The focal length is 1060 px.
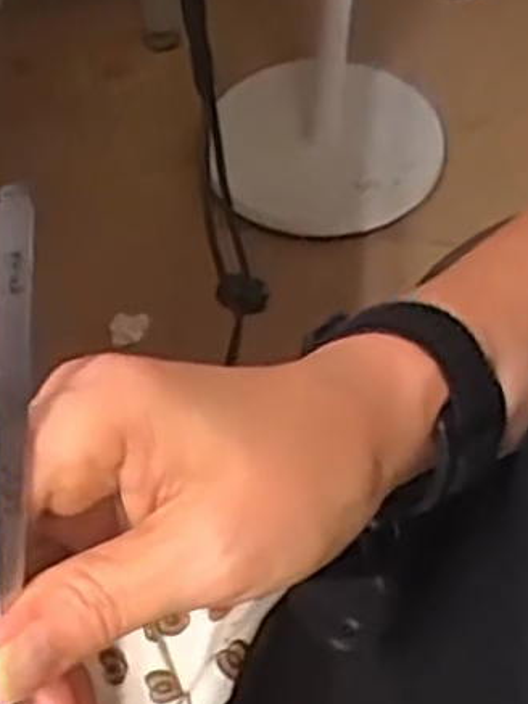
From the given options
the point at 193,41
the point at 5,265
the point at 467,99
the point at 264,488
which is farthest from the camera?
the point at 467,99

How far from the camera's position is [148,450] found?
9.30 inches

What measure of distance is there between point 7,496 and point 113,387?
34mm

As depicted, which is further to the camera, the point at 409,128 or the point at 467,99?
the point at 467,99

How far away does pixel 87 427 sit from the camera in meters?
0.231

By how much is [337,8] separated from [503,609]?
1093 millimetres

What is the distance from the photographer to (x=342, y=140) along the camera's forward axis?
1325 millimetres

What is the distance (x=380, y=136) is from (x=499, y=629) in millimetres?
1042

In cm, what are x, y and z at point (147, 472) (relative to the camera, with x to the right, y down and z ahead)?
(-2.7, 2.7, 23.9)

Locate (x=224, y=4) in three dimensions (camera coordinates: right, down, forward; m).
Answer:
(-0.057, -0.472, 1.546)

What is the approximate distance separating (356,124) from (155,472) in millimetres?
1133

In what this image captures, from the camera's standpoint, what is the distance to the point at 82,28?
1.372 m

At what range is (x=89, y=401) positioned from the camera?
0.766ft

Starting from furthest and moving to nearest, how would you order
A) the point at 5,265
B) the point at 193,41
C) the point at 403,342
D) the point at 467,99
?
the point at 467,99 → the point at 193,41 → the point at 403,342 → the point at 5,265

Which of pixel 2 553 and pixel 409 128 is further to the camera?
pixel 409 128

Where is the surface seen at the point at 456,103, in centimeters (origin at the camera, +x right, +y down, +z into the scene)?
(24.2, -30.9, 143.1)

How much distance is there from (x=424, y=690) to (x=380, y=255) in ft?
3.211

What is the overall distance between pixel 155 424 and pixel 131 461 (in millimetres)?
10

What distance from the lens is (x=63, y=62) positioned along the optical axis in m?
1.377

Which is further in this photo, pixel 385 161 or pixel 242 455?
pixel 385 161

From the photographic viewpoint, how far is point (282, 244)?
118.5cm

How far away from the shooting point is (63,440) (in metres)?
0.229

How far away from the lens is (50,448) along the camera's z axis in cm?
22.8
